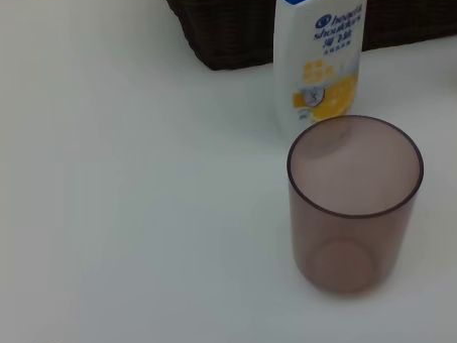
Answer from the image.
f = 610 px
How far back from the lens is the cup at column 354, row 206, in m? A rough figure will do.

0.37

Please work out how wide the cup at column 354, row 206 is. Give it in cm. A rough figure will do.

6

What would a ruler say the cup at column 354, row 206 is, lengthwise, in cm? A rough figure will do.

11

